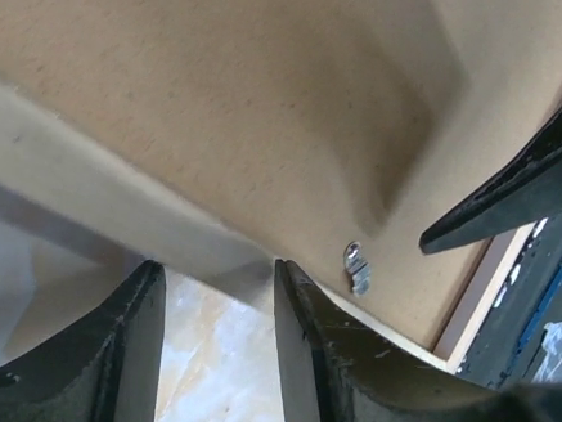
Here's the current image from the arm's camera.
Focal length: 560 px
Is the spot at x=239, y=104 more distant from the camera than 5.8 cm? Yes.
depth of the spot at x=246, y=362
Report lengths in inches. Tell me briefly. The estimated depth of the spot at x=246, y=362 from the camera is 7.6 in.
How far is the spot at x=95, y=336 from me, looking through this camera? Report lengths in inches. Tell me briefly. The spot at x=95, y=336 sits 3.5 in from the camera.
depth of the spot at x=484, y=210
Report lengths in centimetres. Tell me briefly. The spot at x=484, y=210 lies at roughly 18.8 cm from the camera.
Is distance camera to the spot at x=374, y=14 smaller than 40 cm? Yes.
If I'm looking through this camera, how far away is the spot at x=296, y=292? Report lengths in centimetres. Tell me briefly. The depth of the spot at x=296, y=292 is 11.7 cm.
